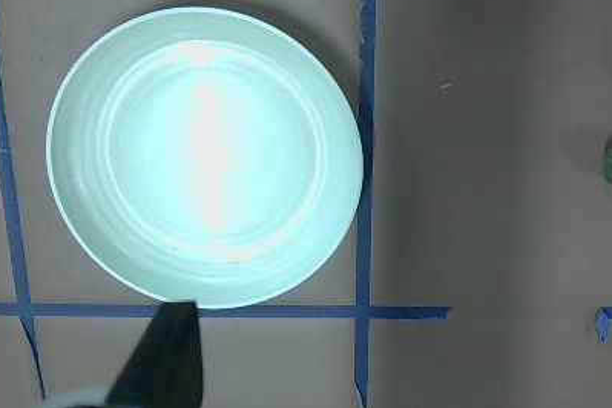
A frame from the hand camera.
Compared with the jaws, the plate at [204, 155] is off to the left.
Counting only the direction the gripper points, the plate at [204, 155] is ahead of the jaw tips by 30.4 cm.
